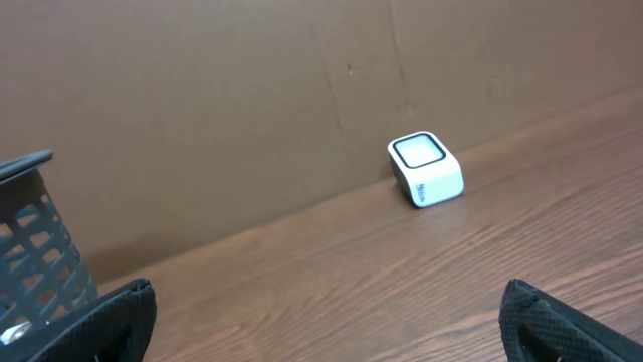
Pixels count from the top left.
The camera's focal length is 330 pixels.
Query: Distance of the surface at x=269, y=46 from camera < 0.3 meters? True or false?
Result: False
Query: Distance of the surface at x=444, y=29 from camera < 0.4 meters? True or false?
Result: False
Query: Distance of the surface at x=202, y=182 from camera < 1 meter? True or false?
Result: True
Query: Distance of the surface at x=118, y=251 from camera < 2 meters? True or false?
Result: True
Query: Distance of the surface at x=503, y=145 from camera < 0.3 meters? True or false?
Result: False
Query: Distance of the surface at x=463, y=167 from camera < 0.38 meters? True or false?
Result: False
